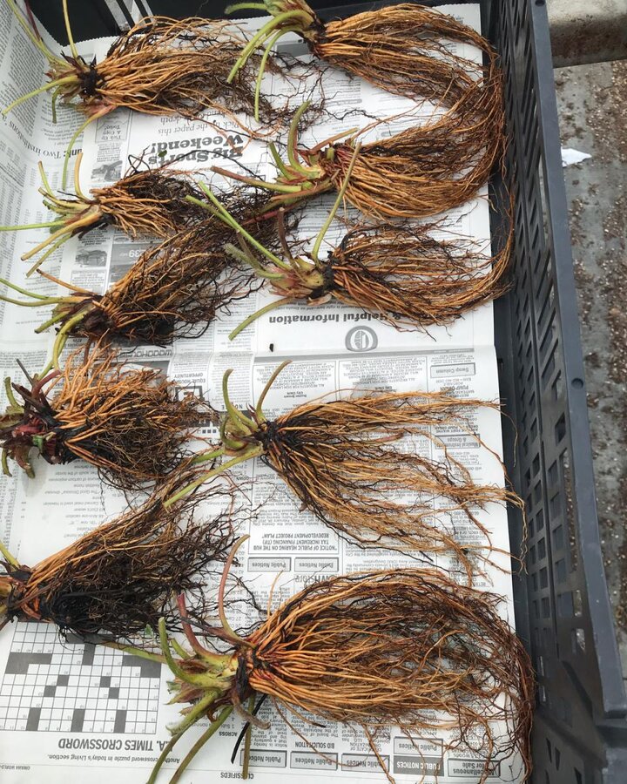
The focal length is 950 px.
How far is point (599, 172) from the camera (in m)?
0.748
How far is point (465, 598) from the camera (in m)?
0.556
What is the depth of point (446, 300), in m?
0.614
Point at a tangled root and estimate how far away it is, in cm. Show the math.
Pixel: (374, 467)
Edges: (222, 420), (522, 506)
Size in pixels = sqrt((522 - 222)^2 + (506 - 420)^2) = 312 px
True size ≈ 19.4 cm
Depth = focal length * true size / size in pixels = 950 * 19.4 / 312 = 59.1 cm
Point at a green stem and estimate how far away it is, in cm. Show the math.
Pixel: (334, 206)
Edges: (313, 259), (360, 143)
Size in pixels = sqrt((360 - 313)^2 + (259 - 143)^2) = 125 px
True size ≈ 7.8 cm
Depth = focal length * true size / size in pixels = 950 * 7.8 / 125 = 59.3 cm
